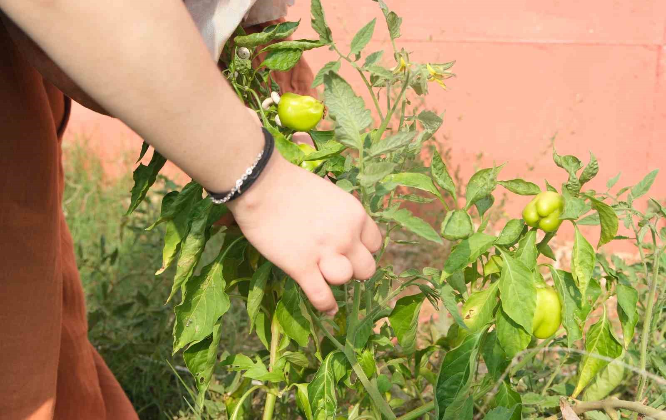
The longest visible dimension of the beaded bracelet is 5.4 cm.
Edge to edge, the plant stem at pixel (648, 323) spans 0.7 cm.
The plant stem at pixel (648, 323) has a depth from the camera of 89.6 cm.
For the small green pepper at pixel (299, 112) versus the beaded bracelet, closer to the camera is the beaded bracelet.
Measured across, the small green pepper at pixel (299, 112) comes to 2.8 cm.
